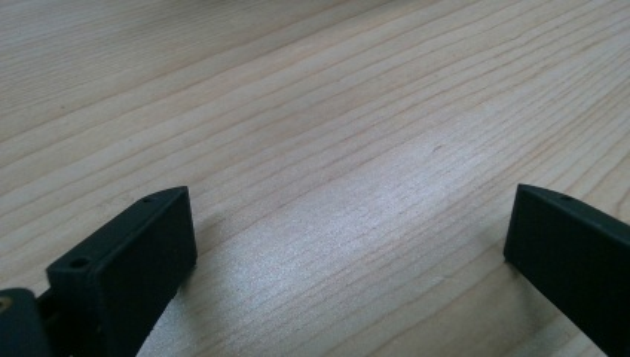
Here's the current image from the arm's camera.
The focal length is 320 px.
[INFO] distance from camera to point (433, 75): 12 centimetres.
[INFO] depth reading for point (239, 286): 8 centimetres.
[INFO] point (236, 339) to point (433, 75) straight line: 10 centimetres.
